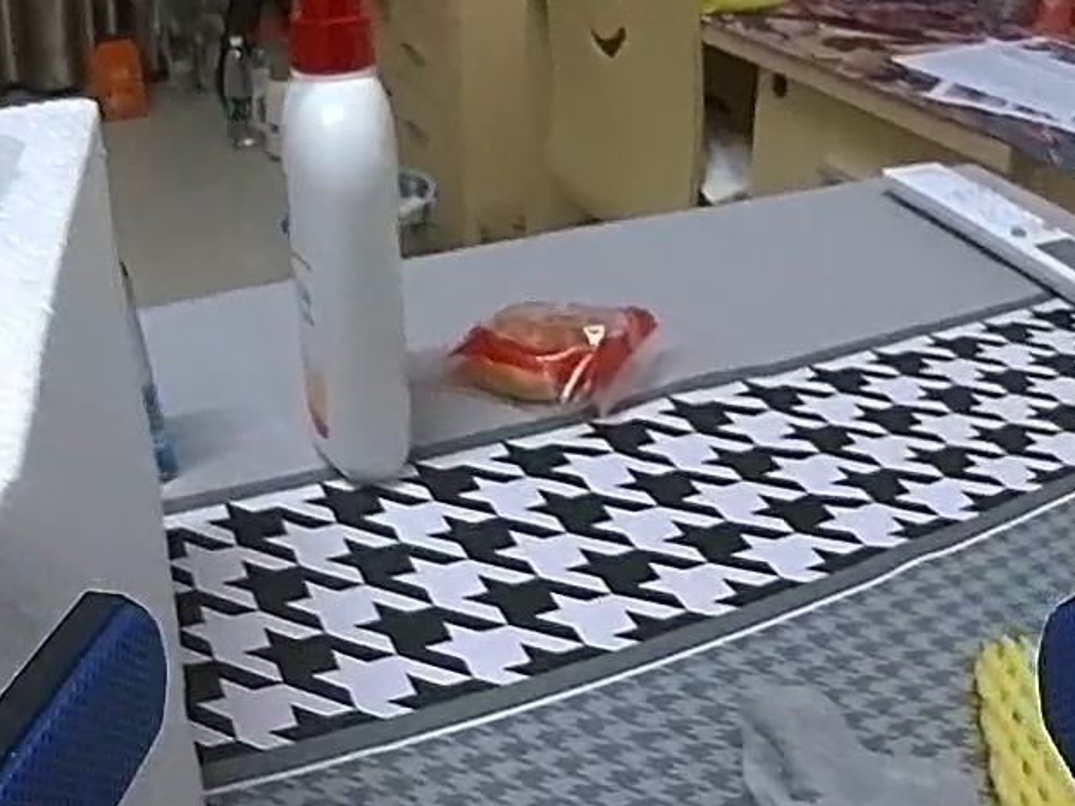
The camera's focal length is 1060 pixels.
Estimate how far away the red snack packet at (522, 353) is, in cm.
42.6
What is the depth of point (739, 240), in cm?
57.4
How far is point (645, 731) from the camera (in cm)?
27.8
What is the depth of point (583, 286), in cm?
51.5
